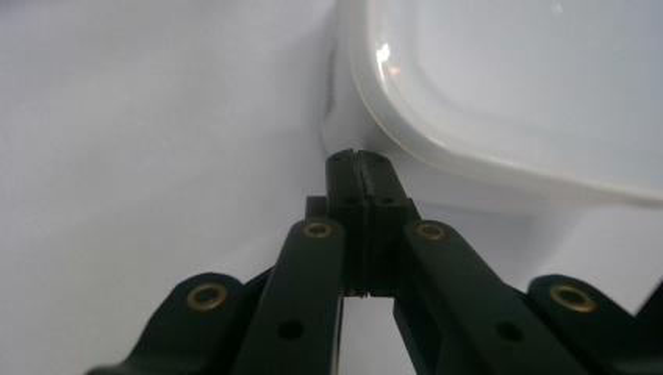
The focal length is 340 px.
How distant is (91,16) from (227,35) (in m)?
0.06

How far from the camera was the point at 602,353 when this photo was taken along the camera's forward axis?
0.05 meters

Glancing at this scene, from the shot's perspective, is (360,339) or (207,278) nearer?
(207,278)

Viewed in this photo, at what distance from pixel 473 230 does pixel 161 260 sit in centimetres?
15.4

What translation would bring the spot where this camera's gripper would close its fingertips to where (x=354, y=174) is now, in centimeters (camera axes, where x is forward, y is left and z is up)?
(-0.6, -0.2, -0.1)

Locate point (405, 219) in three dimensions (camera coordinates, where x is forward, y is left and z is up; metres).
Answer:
(0.084, -0.018, -0.008)

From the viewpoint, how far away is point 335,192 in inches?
3.57

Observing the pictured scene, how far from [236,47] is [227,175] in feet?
0.21

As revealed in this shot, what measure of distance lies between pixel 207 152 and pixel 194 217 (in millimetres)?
31

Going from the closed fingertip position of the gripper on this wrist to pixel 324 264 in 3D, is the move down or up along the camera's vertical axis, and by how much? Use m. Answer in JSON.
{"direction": "down", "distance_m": 0.020}

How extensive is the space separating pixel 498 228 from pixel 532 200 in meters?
0.03

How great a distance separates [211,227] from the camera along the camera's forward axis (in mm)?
156

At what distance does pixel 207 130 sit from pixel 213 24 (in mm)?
53

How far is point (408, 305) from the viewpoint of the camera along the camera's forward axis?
0.242ft

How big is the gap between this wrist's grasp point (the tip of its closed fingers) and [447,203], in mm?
86

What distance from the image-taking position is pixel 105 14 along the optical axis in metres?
0.15

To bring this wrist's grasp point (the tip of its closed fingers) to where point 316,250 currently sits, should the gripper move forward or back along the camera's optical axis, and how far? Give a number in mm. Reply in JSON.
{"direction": "back", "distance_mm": 37}

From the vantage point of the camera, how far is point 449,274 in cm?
6.2

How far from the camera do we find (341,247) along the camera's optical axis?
0.233 feet

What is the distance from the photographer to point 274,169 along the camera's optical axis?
0.17 m

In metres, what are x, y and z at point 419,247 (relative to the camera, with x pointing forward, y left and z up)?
(0.070, -0.018, -0.012)

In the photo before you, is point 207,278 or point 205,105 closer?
point 207,278

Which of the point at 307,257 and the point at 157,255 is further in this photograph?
the point at 157,255

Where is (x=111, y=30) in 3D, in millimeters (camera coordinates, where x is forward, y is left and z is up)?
(154, 100, 72)

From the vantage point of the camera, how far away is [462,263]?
0.214 ft
